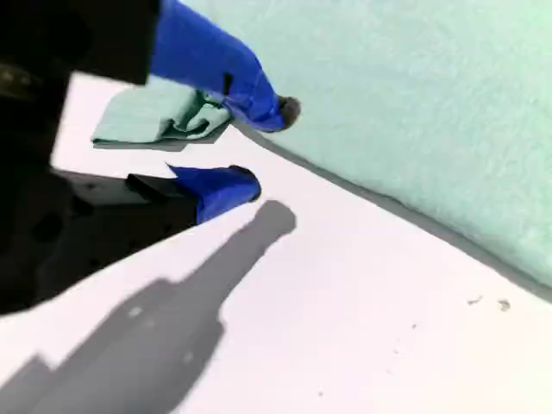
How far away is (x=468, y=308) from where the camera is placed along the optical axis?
11.3 cm

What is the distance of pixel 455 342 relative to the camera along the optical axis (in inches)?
4.23

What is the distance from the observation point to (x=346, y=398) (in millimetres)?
106

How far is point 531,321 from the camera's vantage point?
106 millimetres

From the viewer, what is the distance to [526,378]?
9.7 centimetres

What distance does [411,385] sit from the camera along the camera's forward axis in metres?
0.104

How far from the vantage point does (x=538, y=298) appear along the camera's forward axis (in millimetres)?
109

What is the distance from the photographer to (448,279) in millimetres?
122

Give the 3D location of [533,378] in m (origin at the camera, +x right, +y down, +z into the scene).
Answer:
(0.060, 0.050, 0.097)

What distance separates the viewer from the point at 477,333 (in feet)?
0.357
